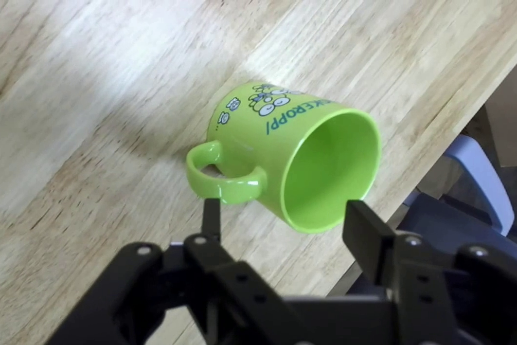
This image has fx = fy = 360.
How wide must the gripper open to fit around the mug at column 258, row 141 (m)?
0.078 m.
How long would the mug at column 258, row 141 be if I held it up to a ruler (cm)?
12.3 cm.
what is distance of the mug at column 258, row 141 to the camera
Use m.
0.221 m.
